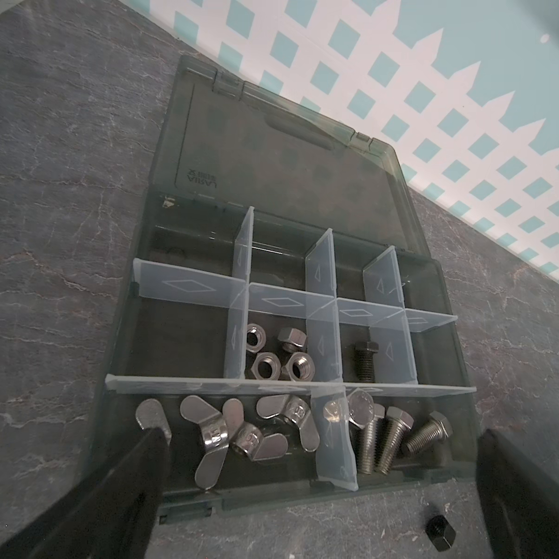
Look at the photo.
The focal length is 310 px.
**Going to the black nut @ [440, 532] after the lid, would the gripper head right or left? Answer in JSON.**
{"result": "right"}

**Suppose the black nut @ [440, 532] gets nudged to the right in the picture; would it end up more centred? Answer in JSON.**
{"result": "no"}

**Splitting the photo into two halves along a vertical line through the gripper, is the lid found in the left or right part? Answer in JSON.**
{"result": "left"}

